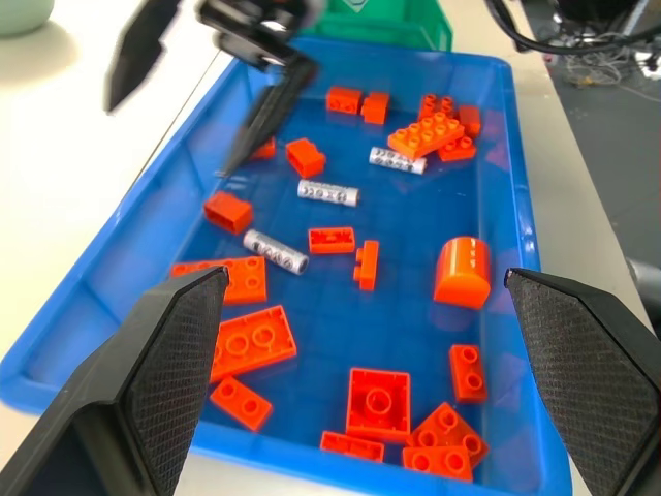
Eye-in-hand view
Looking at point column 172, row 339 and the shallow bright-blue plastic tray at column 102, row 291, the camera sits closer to point column 172, row 339.
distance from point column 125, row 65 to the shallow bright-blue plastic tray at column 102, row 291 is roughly twelve centimetres
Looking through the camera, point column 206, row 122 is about twenty-eight centimetres away.
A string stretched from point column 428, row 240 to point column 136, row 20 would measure twenty-two centimetres.
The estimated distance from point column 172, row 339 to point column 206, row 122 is twenty-four centimetres.
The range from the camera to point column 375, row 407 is twenty centimetres.
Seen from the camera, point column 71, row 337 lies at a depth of nineteen centimetres.
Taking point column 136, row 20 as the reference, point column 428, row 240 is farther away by seven centimetres.
